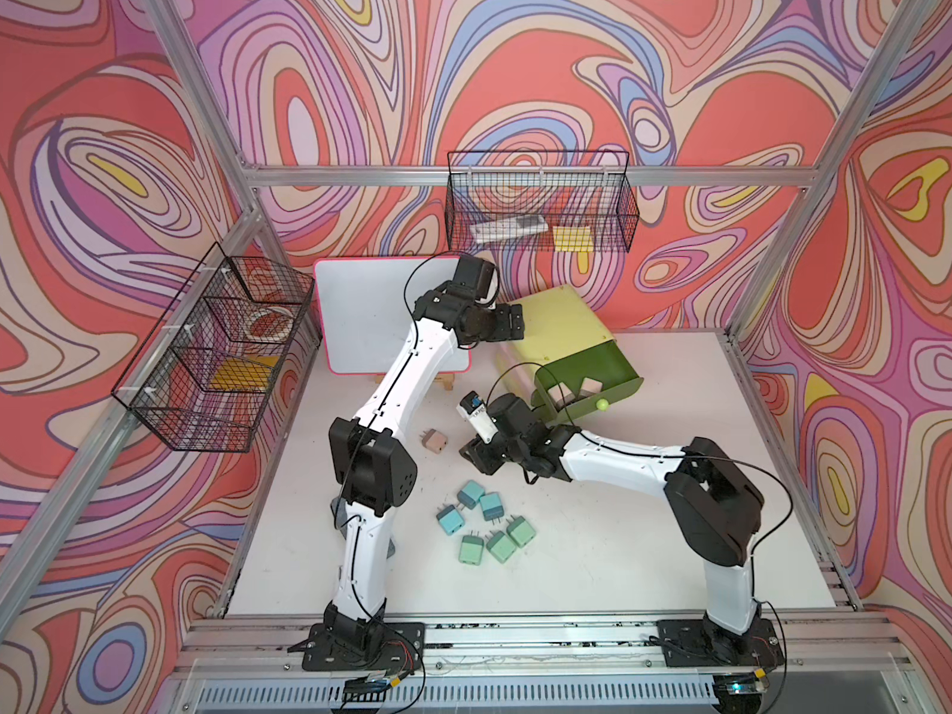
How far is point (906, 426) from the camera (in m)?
0.725
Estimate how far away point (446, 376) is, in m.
1.066
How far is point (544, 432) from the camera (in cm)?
72.4
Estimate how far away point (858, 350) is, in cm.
82.0
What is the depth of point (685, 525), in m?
0.516
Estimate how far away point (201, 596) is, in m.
0.803
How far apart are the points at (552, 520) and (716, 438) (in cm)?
43.9
